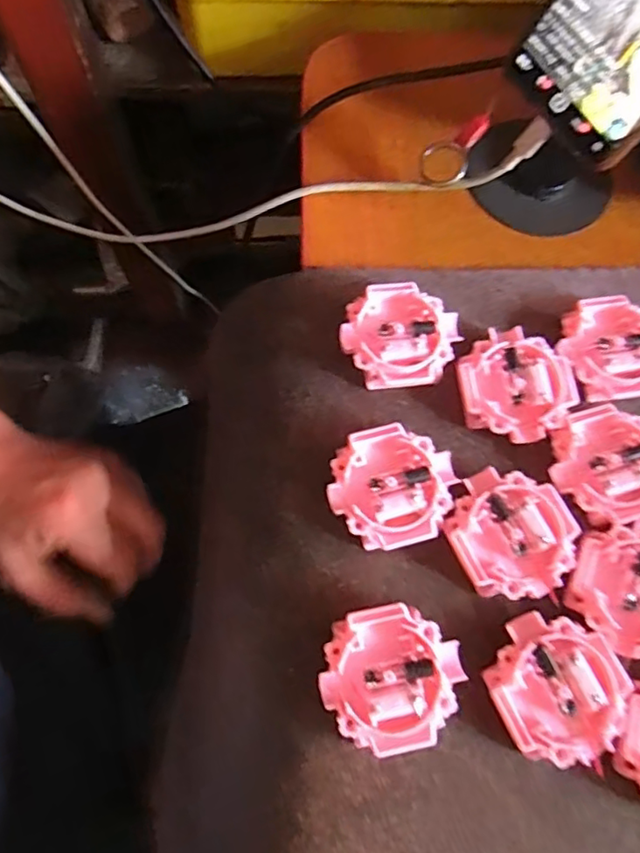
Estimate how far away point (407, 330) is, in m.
0.274
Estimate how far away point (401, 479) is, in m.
0.251
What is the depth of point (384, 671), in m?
0.226
